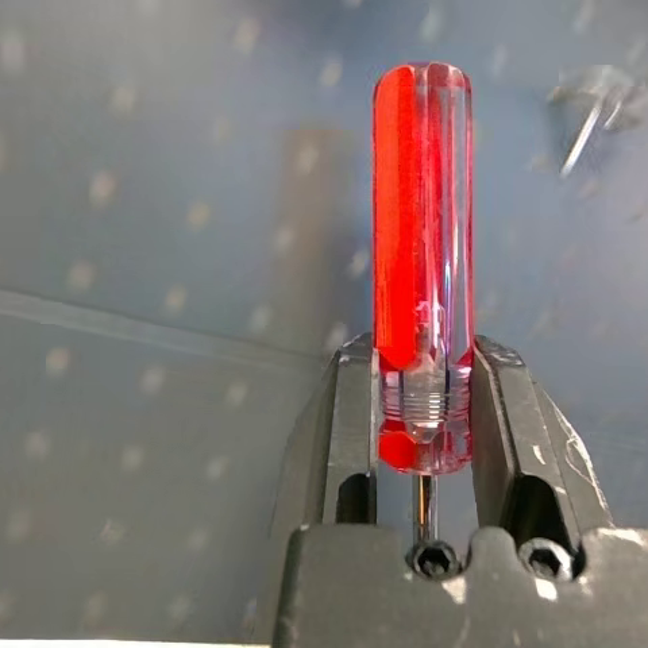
the slim red-handled screwdriver width, estimated (inches): 0.9
the slim red-handled screwdriver end-to-end length (inches): 3.4
